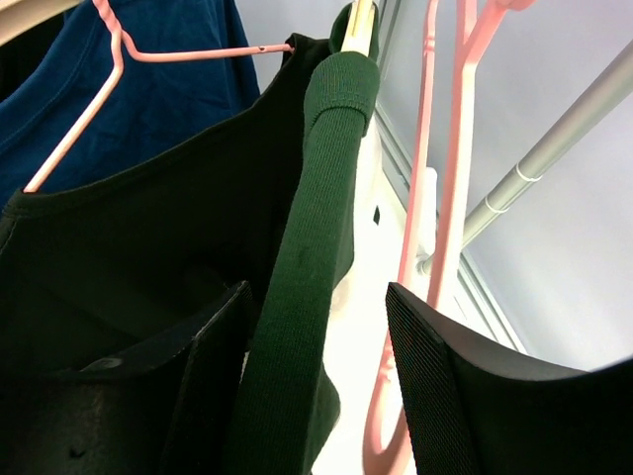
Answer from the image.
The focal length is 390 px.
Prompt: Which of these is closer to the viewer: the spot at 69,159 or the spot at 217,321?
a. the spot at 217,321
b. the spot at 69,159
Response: a

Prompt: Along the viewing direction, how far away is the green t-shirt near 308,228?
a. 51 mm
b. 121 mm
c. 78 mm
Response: b

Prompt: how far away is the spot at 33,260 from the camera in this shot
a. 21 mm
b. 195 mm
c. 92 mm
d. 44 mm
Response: b

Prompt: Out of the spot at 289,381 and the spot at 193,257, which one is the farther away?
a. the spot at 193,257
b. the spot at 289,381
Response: a

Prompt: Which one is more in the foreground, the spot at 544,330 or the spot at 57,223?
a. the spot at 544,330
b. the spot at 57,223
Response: b

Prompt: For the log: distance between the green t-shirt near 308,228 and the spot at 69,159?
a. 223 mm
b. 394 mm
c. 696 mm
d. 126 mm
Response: a

